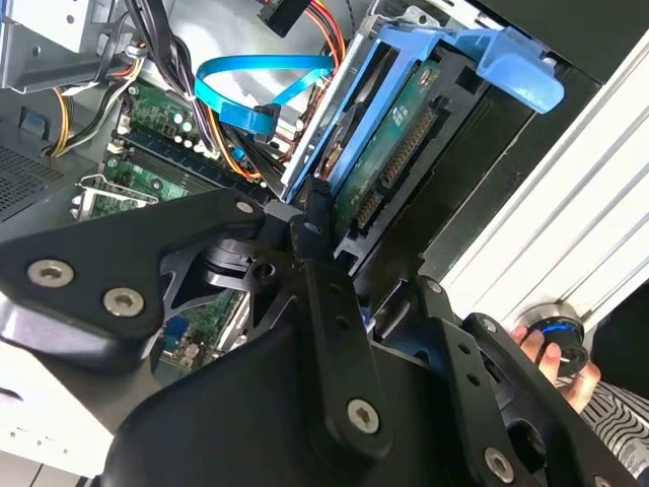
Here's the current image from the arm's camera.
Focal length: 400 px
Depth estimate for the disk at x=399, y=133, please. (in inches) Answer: 4.7in
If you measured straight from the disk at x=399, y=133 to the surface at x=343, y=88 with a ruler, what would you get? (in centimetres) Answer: 9.8cm
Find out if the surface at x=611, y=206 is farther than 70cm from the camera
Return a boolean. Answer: False
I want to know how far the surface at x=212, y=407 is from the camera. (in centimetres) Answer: 6.0cm
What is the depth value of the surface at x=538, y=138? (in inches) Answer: 7.3in
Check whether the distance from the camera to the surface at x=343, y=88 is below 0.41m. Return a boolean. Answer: True
